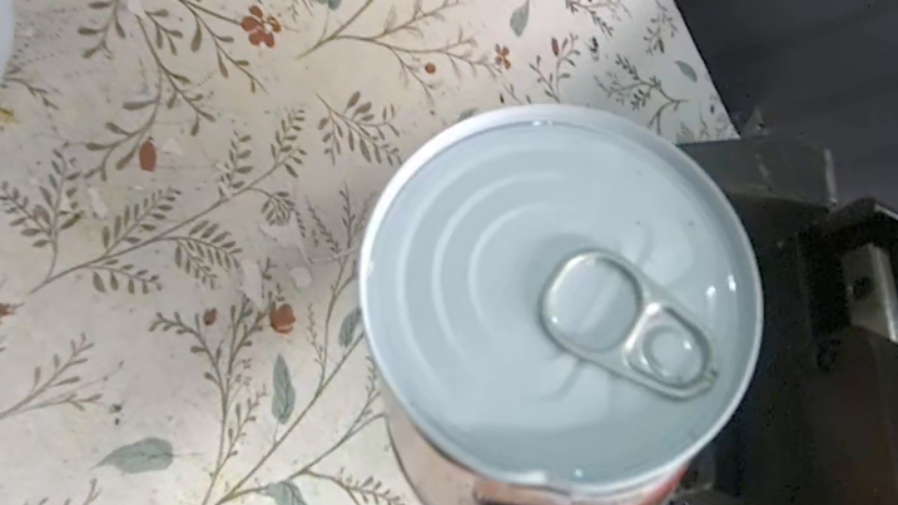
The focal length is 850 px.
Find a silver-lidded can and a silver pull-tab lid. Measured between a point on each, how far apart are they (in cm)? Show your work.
Silver-lidded can: at (557, 252), depth ≈ 16.4 cm
Silver pull-tab lid: at (658, 352), depth ≈ 15.3 cm
Difference across the image ≈ 2.2 cm
Depth difference = 16.4 - 15.3 = 1.1 cm
Distance = sqrt(difference across the image^2 + depth difference^2) = sqrt(2.2^2 + 1.1^2) = 2.5 cm
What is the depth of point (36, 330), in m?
0.272
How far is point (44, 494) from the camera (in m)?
0.262
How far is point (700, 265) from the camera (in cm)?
16.3
